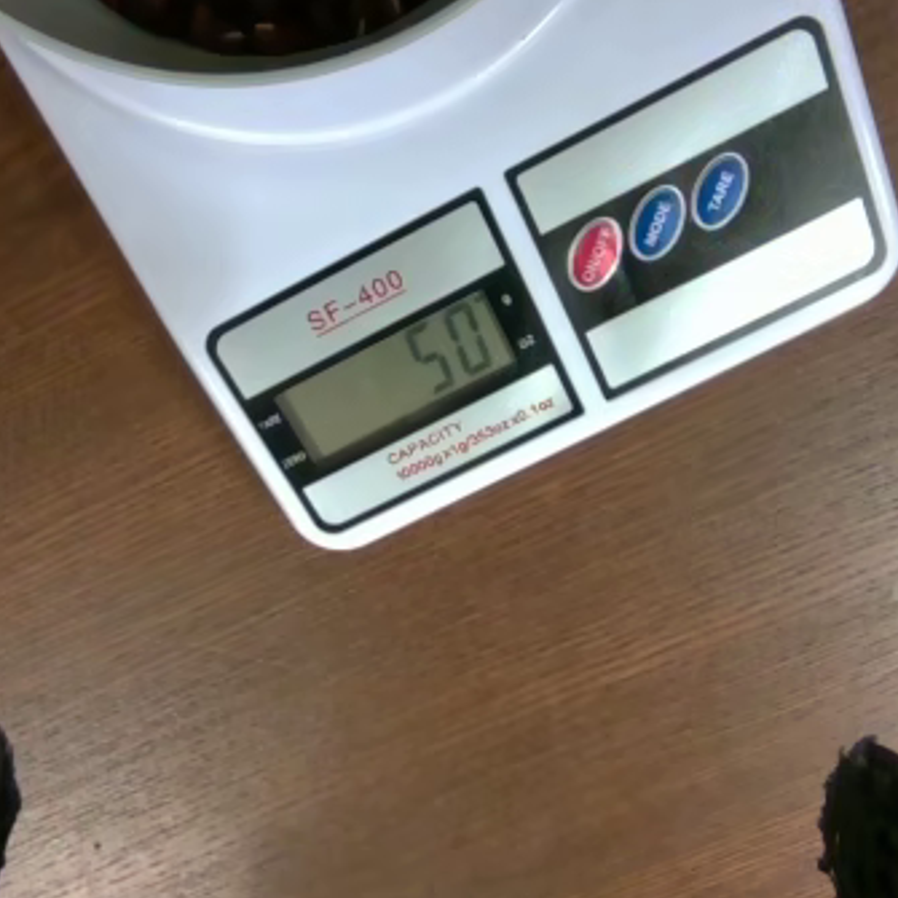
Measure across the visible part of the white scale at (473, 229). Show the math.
Actual span ~ 16.5 cm
Edge pixels: (135, 270), (893, 270)
Apparent span = 893 - 135 = 758 px
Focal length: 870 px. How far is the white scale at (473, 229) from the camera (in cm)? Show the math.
Depth = focal length * actual span / apparent span = 870 * 16.5 / 758 = 18.9 cm
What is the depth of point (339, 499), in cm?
20.6
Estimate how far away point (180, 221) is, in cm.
18.3
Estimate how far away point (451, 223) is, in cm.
18.4
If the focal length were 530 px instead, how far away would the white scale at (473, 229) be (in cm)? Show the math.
Depth = focal length * actual span / apparent span = 530 * 16.5 / 758 = 11.5 cm
